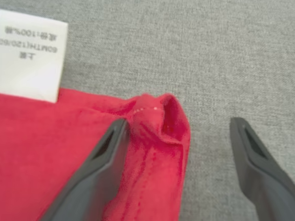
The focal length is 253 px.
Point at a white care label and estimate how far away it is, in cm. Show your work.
Location: (27, 54)
Endpoints: (19, 96), (33, 16)
Span in pixels = sqrt((33 - 19)**2 + (96 - 16)**2) = 81 px
True span ~ 3.2 cm
Distance = focal length * true span / span in pixels = 253 * 3.2 / 81 = 10.0 cm
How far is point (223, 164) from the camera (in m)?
0.10
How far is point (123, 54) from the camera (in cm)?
13.1
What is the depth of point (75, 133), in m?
0.10
